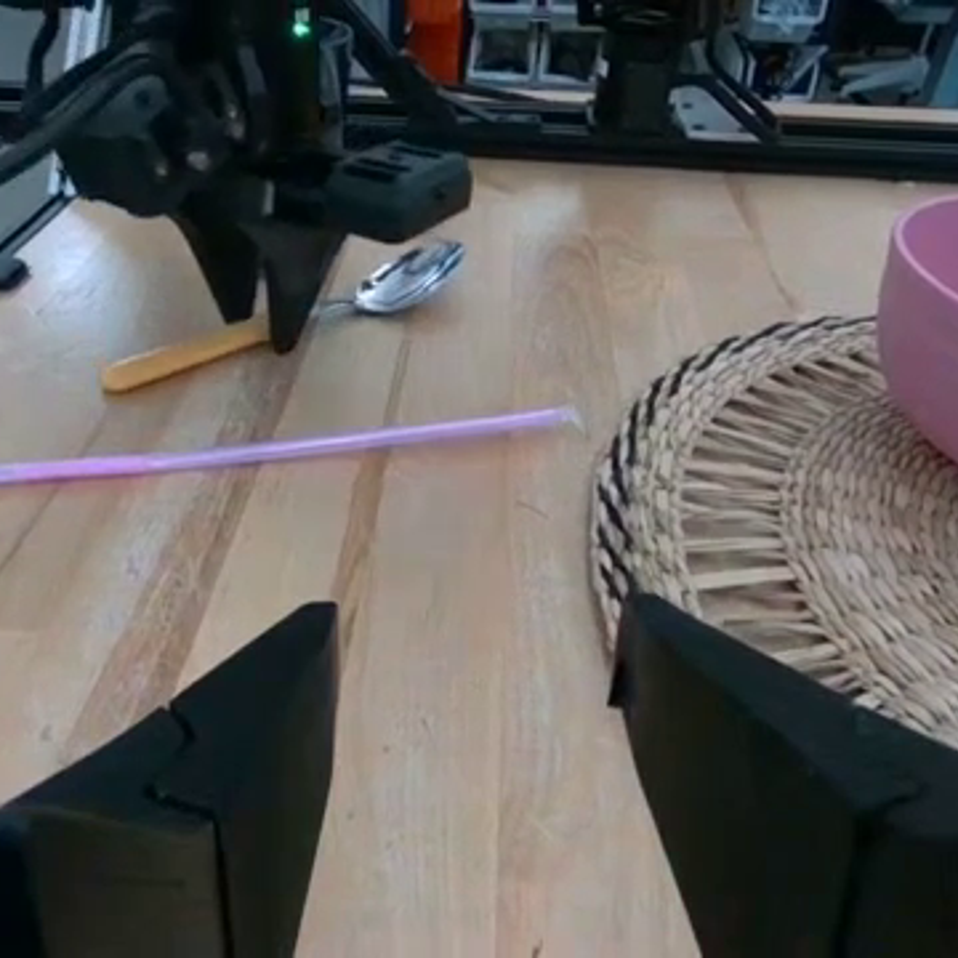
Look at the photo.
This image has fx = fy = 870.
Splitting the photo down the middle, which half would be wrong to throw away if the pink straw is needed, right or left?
left
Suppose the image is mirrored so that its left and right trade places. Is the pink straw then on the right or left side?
right
